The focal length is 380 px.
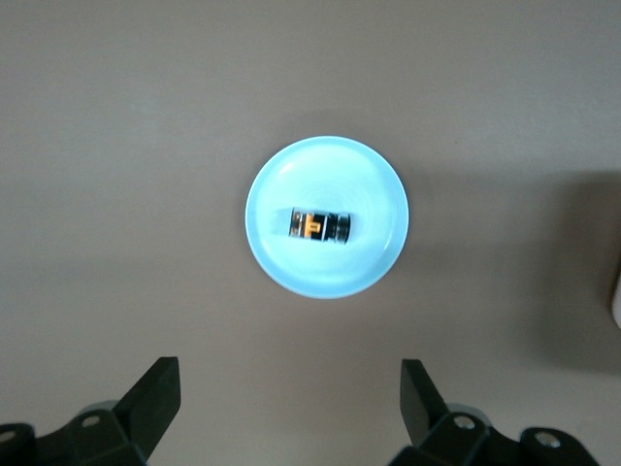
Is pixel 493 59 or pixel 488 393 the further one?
pixel 488 393

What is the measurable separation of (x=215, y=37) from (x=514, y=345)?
514mm

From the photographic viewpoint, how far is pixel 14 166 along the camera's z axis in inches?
17.05

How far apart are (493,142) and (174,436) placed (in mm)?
552

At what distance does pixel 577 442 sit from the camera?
0.097m

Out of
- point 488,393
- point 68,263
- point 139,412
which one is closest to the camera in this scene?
point 139,412

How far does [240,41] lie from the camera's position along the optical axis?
40.7cm

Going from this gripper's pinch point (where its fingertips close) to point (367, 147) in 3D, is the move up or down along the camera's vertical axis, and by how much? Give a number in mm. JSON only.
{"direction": "up", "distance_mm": 161}

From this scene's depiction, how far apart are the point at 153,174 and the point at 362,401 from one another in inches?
15.24

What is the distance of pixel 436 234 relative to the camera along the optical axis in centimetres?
45.0

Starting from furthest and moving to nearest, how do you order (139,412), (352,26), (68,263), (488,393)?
(488,393) > (68,263) > (352,26) > (139,412)

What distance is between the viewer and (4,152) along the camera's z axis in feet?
1.411

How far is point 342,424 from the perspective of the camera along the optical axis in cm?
50.1

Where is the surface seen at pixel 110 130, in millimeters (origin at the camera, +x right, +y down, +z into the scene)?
(-232, -121, 425)

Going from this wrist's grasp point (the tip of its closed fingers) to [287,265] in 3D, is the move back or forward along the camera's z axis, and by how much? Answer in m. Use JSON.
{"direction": "forward", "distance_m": 0.287}

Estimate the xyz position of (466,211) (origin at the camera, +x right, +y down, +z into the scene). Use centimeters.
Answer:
(18.1, -3.1, 44.4)

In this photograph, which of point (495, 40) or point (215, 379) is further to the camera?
point (215, 379)

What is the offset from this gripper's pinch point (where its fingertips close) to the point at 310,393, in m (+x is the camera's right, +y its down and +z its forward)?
(0.006, 0.143, 0.328)

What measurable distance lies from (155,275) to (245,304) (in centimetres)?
11.5

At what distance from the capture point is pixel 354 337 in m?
0.476

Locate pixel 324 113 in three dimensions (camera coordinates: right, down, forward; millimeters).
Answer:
(12, -139, 422)

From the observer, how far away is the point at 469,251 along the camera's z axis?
1.490 feet

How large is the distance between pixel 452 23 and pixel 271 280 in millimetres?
353

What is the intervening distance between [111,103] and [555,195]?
523mm

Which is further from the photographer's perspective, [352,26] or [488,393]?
[488,393]

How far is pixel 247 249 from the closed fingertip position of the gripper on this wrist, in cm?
30.1

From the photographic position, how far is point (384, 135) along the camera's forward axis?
427 millimetres
